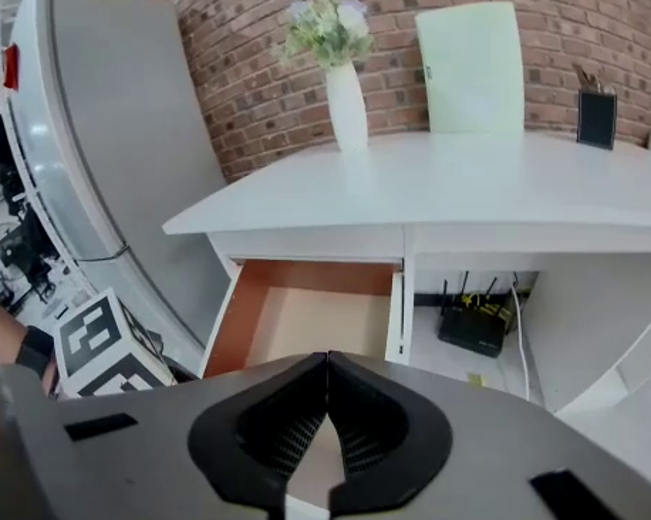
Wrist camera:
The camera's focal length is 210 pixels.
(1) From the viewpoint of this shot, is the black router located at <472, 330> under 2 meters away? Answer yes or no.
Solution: yes
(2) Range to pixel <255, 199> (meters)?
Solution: Somewhere near 0.278 meters.
